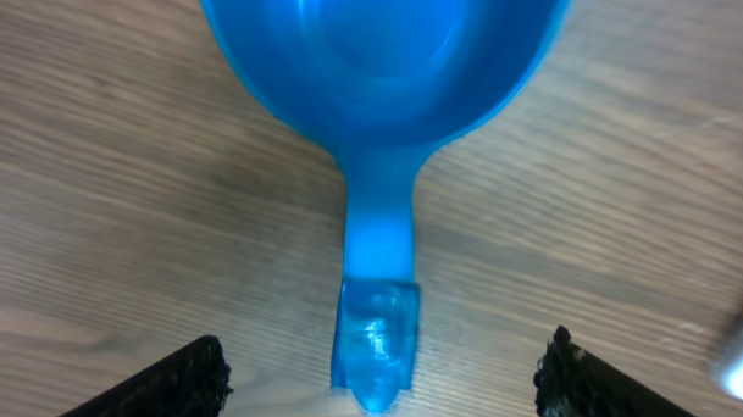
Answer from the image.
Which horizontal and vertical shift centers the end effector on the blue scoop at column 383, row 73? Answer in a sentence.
Pointing the fingers straight at the blue scoop at column 383, row 73 calls for a shift of 2 mm to the left and 57 mm up.
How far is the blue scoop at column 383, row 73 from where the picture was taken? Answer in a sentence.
The depth of the blue scoop at column 383, row 73 is 140 mm.
